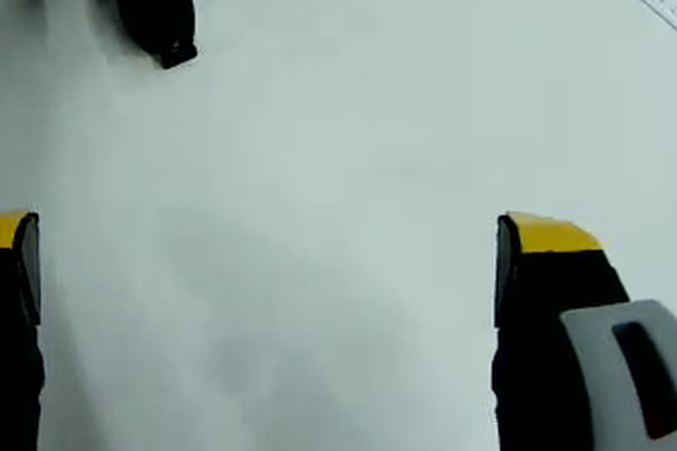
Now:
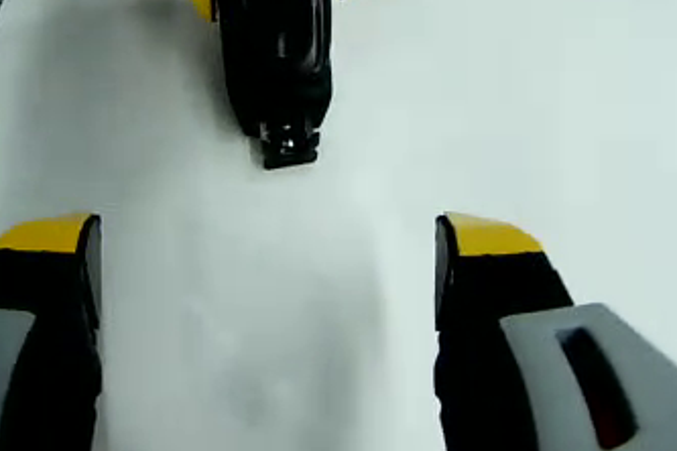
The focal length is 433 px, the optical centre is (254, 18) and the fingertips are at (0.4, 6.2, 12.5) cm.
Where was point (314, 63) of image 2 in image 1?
out of view
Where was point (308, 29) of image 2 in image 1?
out of view
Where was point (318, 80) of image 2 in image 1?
out of view
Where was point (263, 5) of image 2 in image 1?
out of view
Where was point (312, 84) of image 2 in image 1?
[178, 0]
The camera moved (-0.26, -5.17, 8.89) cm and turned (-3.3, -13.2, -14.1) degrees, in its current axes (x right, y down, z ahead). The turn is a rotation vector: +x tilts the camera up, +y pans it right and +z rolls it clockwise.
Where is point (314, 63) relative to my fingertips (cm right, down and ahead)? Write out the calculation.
In image 1: out of view, so can't triangulate
Depth by eye ≈ 16.2 cm
Right of the camera = (x − centre x) × depth ÷ focal length = (314 − 254) × 16.2 ÷ 433 = 2.2 cm
Down from the camera = (y − centre y) × depth ÷ focal length = (63 − 18) × 16.2 ÷ 433 = 1.7 cm
From the fingertips = (right, down, depth) − fingertips = (2.2, 1.7, 16.2) − (0.4, 6.2, 12.5) = (1.8, -4.5, 3.7) cm
Between the fingers? no
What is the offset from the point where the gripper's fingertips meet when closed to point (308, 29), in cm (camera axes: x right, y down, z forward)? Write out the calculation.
In image 1: out of view, so can't triangulate
Depth by eye ≈ 15.3 cm
Right of the camera = (x − centre x) × depth ÷ focal length = (308 − 254) × 15.3 ÷ 433 = 1.9 cm
Down from the camera = (y − centre y) × depth ÷ focal length = (29 − 18) × 15.3 ÷ 433 = 0.4 cm
From the fingertips = (right, down, depth) − fingertips = (1.9, 0.4, 15.3) − (0.4, 6.2, 12.5) = (1.5, -5.8, 2.8) cm
Between the fingers? no
